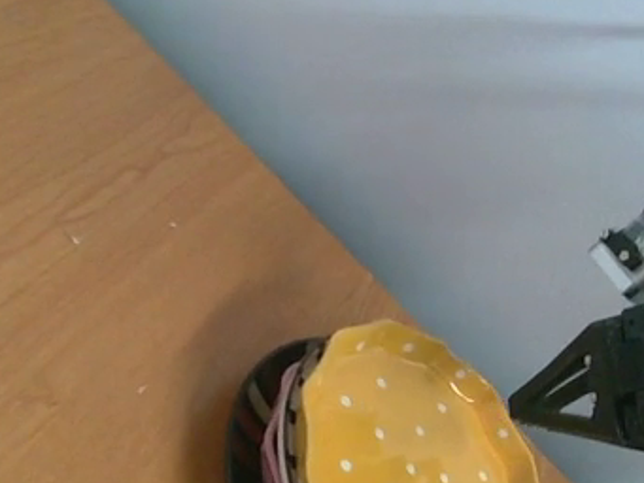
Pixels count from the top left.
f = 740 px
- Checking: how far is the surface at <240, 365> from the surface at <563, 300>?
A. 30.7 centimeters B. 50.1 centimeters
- A. 30.7 centimeters
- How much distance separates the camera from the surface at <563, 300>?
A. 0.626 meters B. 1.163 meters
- A. 0.626 meters
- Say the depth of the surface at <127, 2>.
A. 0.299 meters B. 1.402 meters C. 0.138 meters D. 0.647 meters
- D. 0.647 meters
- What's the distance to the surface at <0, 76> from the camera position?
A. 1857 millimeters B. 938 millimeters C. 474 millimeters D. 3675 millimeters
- C. 474 millimeters
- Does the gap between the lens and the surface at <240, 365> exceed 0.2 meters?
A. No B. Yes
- B. Yes
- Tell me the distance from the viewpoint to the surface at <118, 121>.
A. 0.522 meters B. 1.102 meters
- A. 0.522 meters
